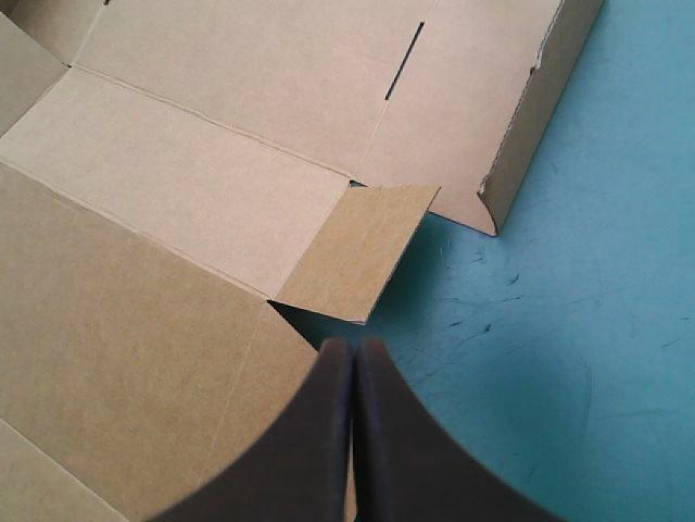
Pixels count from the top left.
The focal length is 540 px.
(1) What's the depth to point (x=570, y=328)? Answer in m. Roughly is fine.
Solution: about 0.30 meters
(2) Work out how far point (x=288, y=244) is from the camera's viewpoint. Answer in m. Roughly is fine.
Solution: about 0.36 meters
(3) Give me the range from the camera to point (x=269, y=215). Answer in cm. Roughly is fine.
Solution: about 37 centimeters
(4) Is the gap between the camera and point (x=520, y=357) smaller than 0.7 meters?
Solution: yes
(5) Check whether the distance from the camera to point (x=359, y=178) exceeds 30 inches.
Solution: no
